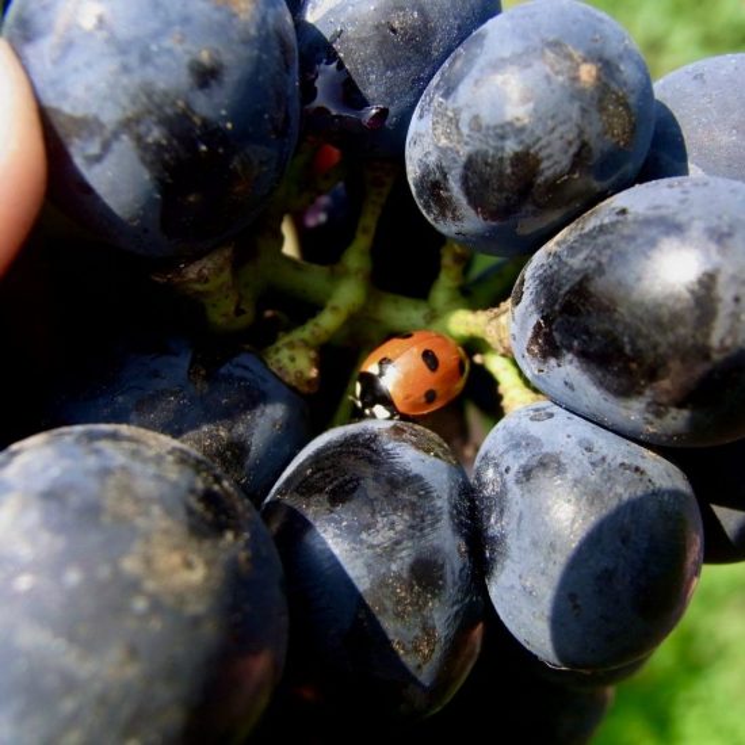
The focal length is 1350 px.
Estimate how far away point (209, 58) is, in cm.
7.5
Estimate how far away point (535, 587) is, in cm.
8.0
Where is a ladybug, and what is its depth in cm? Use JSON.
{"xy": [411, 375], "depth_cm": 8.9}
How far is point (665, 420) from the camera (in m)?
0.078
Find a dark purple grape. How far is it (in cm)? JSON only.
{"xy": [378, 572], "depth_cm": 7.8}
